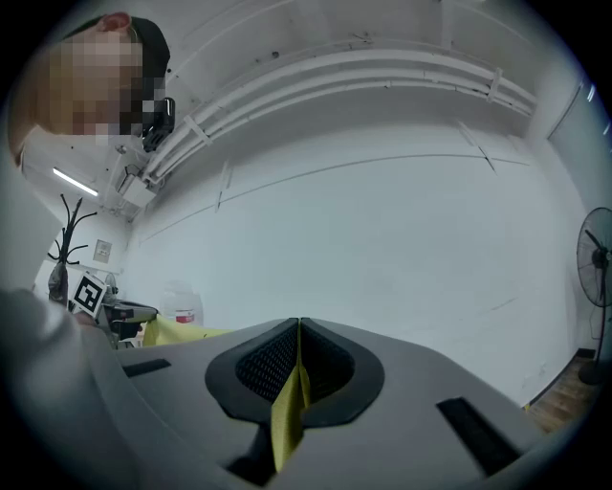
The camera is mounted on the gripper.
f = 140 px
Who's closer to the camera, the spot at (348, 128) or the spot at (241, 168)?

spot at (348, 128)

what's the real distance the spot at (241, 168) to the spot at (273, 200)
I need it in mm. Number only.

673

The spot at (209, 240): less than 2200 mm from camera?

yes

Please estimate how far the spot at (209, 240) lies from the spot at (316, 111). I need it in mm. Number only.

1756

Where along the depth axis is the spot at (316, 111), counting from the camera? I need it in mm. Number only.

1275

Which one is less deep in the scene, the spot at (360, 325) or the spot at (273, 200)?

spot at (360, 325)

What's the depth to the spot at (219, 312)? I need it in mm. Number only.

881

